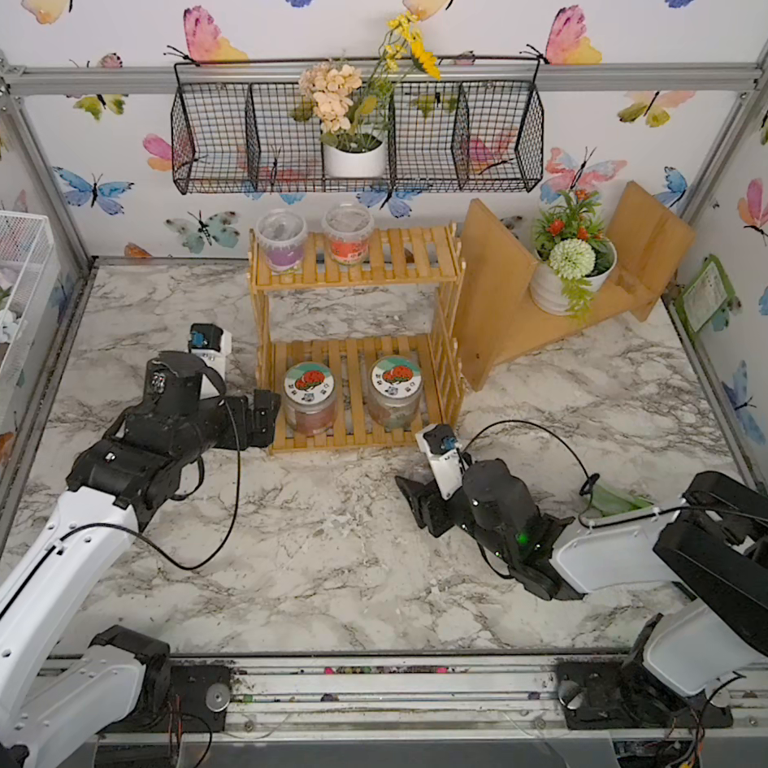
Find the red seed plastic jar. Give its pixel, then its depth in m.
(349, 226), 0.805 m
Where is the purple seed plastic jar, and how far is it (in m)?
(282, 231), 0.801 m
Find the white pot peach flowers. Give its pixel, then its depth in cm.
(353, 149), 94.5 cm
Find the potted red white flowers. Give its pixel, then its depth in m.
(575, 261), 0.921 m
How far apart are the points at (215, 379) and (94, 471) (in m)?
0.142
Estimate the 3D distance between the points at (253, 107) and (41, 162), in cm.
39.9
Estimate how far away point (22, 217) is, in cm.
77.1
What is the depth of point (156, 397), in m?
0.591
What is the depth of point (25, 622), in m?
0.443
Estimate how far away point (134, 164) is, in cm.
110.5
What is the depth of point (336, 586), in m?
0.841
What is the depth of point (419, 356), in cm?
107.0
